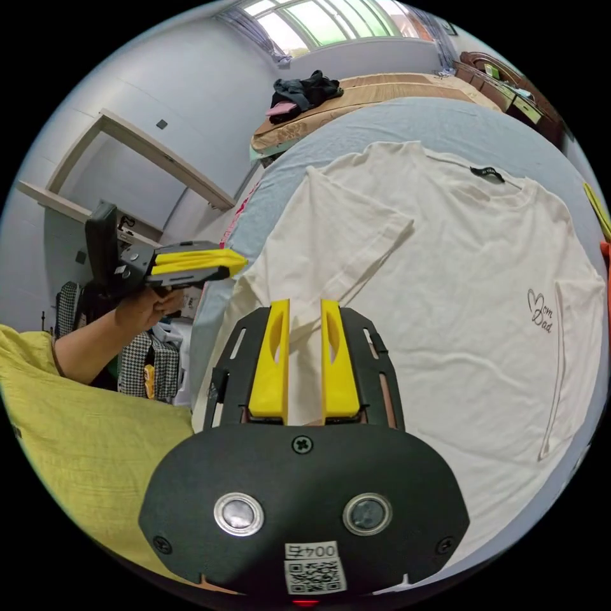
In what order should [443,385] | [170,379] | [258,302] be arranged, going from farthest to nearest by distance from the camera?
[170,379]
[258,302]
[443,385]

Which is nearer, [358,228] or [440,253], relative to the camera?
[440,253]

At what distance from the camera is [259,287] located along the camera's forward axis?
0.969ft

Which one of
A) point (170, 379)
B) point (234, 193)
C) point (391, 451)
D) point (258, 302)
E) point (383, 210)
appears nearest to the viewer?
point (391, 451)

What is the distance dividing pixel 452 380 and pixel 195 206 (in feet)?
14.572

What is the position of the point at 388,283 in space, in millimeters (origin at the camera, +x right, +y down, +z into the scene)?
(102, -34, 205)

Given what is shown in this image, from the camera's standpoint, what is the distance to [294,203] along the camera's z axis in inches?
11.98

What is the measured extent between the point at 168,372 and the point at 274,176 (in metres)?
1.333

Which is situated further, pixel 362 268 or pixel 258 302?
pixel 258 302

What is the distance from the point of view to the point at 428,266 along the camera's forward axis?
18.7 centimetres

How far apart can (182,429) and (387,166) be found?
686mm

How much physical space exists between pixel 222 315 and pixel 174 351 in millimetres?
1074

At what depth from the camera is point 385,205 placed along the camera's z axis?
228mm

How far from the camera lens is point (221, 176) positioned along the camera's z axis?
1.862 meters

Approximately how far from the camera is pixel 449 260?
0.174 m

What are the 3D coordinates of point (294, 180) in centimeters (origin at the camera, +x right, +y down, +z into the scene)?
(-2.6, -28.8, 33.2)

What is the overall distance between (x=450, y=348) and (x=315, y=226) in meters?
0.259

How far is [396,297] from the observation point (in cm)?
19.8

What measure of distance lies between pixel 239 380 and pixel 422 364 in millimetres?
188

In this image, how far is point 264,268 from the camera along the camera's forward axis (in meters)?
0.299

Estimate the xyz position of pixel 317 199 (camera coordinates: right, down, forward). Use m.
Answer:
(0.019, -0.197, 0.280)

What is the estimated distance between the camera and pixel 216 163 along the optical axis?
5.609 ft

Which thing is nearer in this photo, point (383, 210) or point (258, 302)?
point (383, 210)
